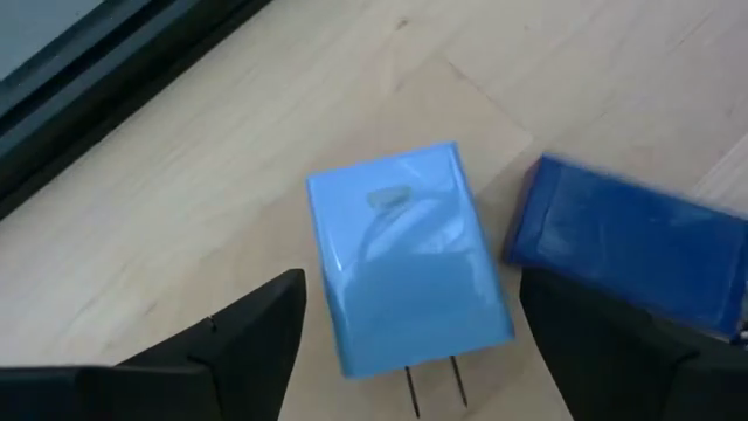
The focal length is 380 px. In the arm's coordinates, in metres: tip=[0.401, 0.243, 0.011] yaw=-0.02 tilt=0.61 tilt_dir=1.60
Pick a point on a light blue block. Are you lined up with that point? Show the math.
Light blue block: pixel (418, 311)
Where the gripper would land if it went straight down: (411, 280)
Error right in the image ≈ 0.000 m
Error up in the image ≈ -0.009 m
Image right, in the arm's axes = (cos(yaw), sin(yaw)) = (cos(-0.02), sin(-0.02)) = (1.000, -0.020)
Image up, in the arm's axes = (-sin(yaw), cos(yaw)) = (0.020, 1.000)
Move = error right · image right + error up · image up = 0.000 · (1.000, -0.020) + (-0.009) · (0.020, 1.000) = (0.000, -0.009) m
Target = tip + move = (0.401, 0.243) + (0.000, -0.009) = (0.401, 0.234) m
Length of the move = √(0.000² + (-0.009)²) = 0.009 m
Lined up (within 0.02 m)? 0.009 < 0.02, so yes
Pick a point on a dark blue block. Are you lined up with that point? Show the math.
Dark blue block: pixel (645, 244)
Where the gripper would land if it went straight down: (411, 280)
Error right in the image ≈ 0.063 m
Error up in the image ≈ 0.008 m
Image right, in the arm's axes = (cos(yaw), sin(yaw)) = (cos(-0.02), sin(-0.02)) = (1.000, -0.020)
Image up, in the arm's axes = (-sin(yaw), cos(yaw)) = (0.020, 1.000)
Move = error right · image right + error up · image up = 0.063 · (1.000, -0.020) + 0.008 · (0.020, 1.000) = (0.063, 0.007) m
Target = tip + move = (0.401, 0.243) + (0.063, 0.007) = (0.464, 0.250) m
Length of the move = √(0.063² + 0.007²) = 0.063 m
Lined up (within 0.02 m)? 0.063 ≥ 0.02, so no
